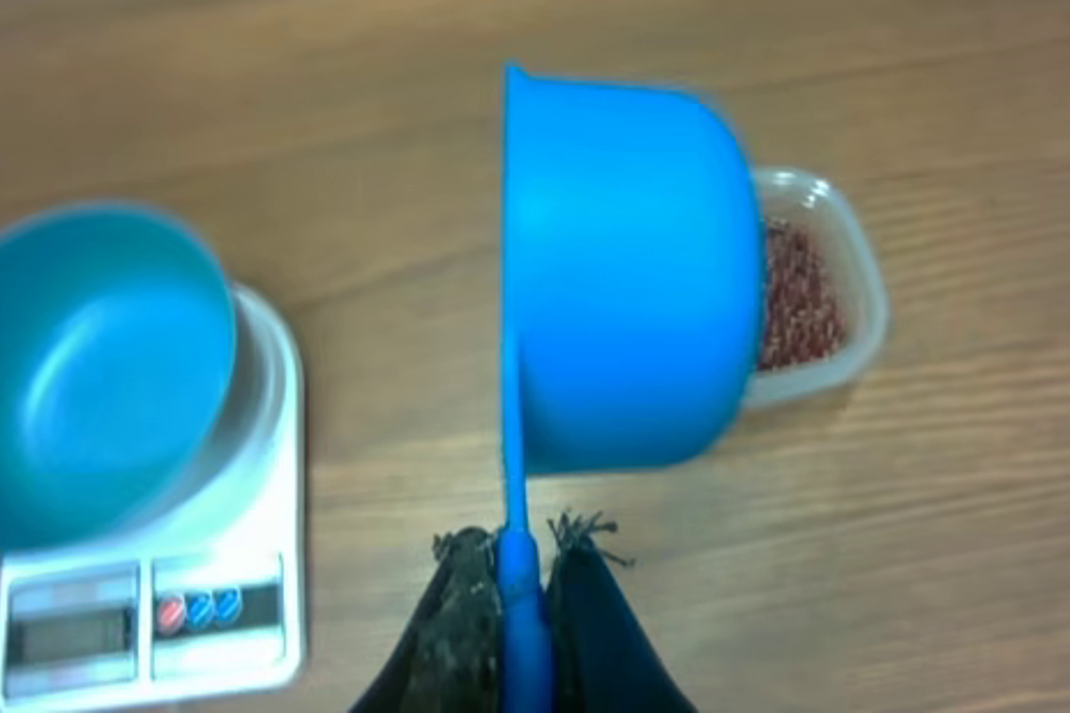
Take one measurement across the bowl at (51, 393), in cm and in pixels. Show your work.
Physical size ~ 15.7 cm
Edges: (14, 224), (92, 537)
Size in the image = sqrt((92 - 14)**2 + (537 - 224)**2) = 323 px
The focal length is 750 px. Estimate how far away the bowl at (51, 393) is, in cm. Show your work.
Distance from the camera = focal length * physical size / size in the image = 750 * 15.7 / 323 = 36.5 cm
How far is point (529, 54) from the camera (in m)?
0.53
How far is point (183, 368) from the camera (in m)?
0.40
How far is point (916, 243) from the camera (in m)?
0.45
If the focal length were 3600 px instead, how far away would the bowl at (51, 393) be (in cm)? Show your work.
Distance from the camera = focal length * physical size / size in the image = 3600 * 15.7 / 323 = 175.0 cm
